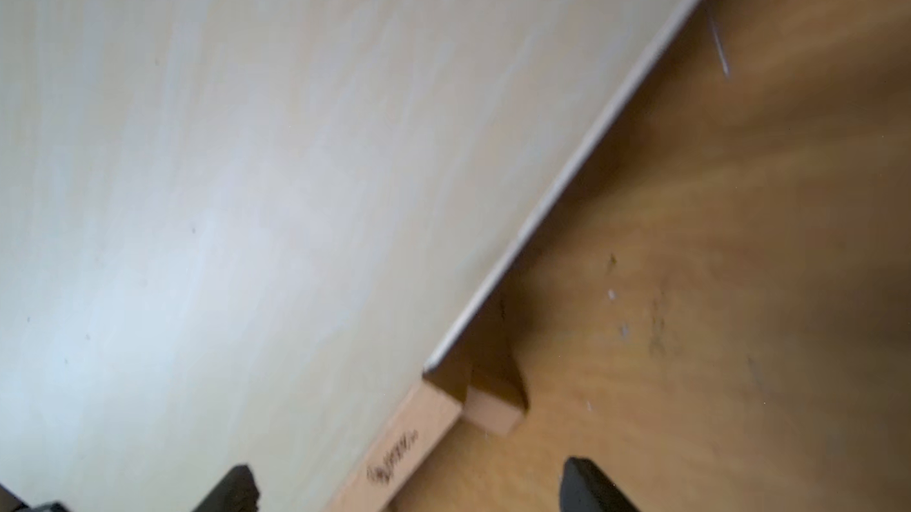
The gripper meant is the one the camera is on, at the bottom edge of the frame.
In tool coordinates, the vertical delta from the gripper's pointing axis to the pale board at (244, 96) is 62 millimetres up.
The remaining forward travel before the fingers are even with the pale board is 93 millimetres.
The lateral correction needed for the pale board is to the left.
